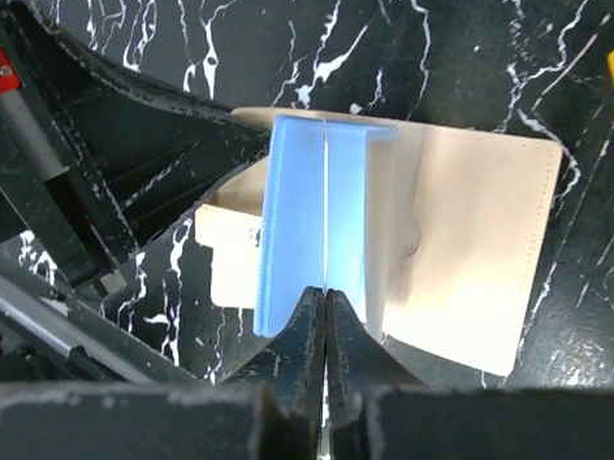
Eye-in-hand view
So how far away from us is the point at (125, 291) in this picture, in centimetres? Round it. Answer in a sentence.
The camera is 37 centimeters from the point at (125, 291).
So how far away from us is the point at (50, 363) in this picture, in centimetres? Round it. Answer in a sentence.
The camera is 41 centimeters from the point at (50, 363).
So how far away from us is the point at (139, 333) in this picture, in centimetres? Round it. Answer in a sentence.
The camera is 36 centimeters from the point at (139, 333).
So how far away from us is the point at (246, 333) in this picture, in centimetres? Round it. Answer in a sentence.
The camera is 31 centimeters from the point at (246, 333).
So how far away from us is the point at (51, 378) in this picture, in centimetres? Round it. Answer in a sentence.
The camera is 41 centimeters from the point at (51, 378).
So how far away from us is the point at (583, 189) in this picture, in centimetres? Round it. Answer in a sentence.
The camera is 21 centimeters from the point at (583, 189).
